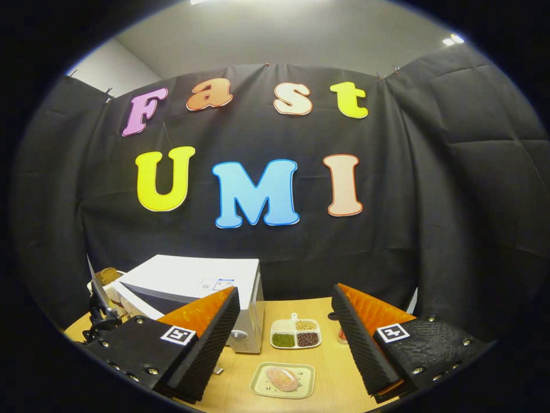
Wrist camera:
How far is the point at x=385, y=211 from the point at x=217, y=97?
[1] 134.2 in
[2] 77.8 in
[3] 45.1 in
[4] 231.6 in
[3]
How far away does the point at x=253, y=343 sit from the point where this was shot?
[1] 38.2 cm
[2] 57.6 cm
[1]
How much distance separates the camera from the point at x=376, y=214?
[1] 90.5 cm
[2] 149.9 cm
[1]
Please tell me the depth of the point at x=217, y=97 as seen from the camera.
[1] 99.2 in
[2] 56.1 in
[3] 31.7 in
[3]
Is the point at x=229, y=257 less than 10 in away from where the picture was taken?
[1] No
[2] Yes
[1]
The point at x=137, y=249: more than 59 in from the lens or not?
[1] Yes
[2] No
[2]
